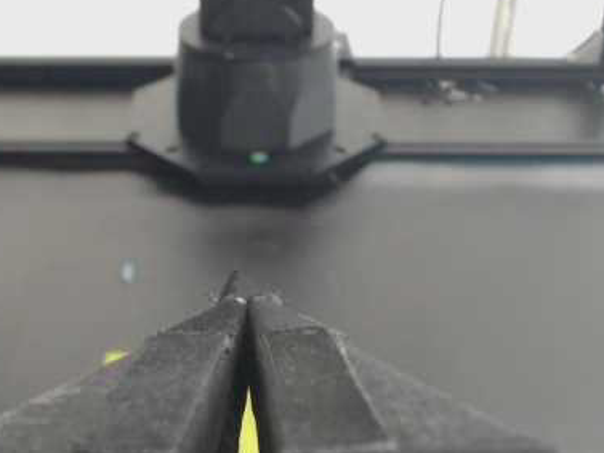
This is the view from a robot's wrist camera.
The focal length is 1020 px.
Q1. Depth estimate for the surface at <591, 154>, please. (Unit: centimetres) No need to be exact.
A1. 62 cm

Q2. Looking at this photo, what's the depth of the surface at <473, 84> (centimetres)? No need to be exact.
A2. 73 cm

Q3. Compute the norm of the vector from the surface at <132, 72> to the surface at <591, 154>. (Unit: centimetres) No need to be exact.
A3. 31 cm

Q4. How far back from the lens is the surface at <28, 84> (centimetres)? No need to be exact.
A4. 71 cm

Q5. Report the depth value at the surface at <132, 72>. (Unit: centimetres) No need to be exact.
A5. 71 cm

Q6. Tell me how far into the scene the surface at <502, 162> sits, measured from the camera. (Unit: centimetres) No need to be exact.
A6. 61 cm

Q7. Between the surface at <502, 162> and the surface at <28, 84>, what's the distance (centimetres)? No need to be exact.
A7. 33 cm

